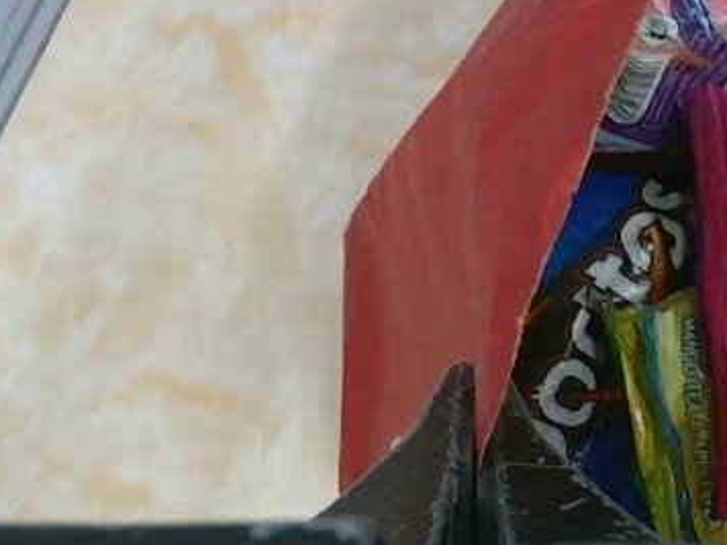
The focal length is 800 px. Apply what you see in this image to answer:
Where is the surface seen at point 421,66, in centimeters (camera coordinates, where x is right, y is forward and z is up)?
(3.1, 41.2, 10.6)

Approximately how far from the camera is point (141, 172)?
421 millimetres

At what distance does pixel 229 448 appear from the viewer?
0.373 meters

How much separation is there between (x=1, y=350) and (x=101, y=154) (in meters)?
0.107

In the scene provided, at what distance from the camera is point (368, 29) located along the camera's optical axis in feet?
1.388

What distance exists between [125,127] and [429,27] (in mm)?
165

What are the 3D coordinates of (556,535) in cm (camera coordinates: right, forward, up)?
(2.0, 7.8, -2.7)

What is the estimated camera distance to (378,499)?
3.57 inches

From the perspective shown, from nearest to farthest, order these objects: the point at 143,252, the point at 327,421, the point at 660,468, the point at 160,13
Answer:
the point at 660,468, the point at 327,421, the point at 143,252, the point at 160,13

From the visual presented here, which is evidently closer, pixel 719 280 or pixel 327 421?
pixel 719 280

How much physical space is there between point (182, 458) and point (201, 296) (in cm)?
7.6

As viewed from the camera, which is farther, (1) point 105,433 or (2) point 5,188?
(2) point 5,188

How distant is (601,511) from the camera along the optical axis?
3.35 inches

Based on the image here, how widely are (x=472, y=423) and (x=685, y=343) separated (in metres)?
0.131

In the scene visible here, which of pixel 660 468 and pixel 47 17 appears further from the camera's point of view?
pixel 47 17

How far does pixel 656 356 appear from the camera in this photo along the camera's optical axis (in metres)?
0.225

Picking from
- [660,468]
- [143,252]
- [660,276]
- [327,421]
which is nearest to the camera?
[660,468]

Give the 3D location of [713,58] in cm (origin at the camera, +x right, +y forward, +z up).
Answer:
(10.6, 22.9, 6.5)

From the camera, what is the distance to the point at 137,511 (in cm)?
37.2

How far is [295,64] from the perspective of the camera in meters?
0.424

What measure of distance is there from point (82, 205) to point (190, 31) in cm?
10.7

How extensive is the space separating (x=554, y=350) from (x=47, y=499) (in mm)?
256

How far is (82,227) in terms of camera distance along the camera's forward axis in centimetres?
41.7
